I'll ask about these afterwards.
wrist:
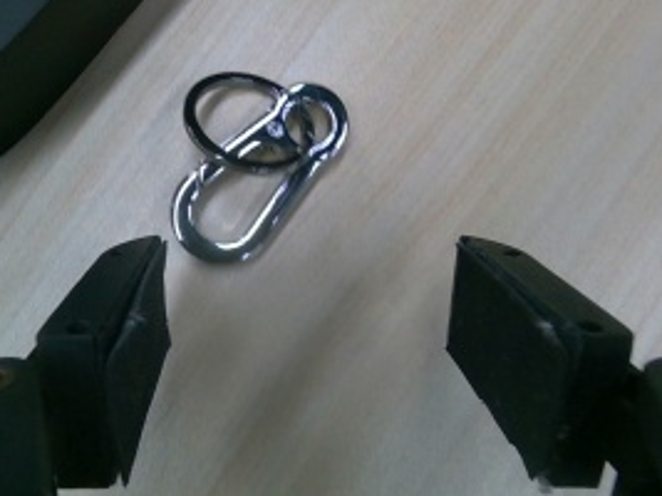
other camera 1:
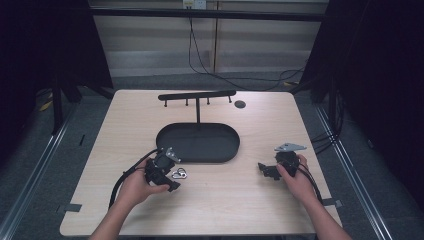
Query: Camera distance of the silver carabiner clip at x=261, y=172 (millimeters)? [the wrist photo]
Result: 125 millimetres.
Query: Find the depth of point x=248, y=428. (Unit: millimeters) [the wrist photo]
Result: 121 millimetres.
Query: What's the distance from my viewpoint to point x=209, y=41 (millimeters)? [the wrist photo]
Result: 127 millimetres.
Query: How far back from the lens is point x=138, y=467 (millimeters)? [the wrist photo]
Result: 117 millimetres.
